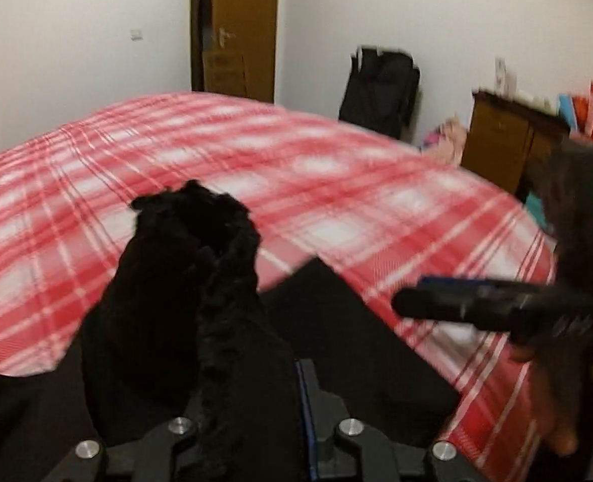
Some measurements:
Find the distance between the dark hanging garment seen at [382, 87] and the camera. Roughly 190.4 centimeters.
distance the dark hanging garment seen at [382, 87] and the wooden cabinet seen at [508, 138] 101.9 centimeters or so.
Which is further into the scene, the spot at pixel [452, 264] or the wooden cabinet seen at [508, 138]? The wooden cabinet seen at [508, 138] is further.
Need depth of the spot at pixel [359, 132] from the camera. Roughly 73.2 centimeters.
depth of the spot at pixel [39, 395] 13.4 centimeters from the camera.
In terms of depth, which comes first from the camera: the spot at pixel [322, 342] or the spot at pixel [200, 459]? The spot at pixel [200, 459], by the look of it.
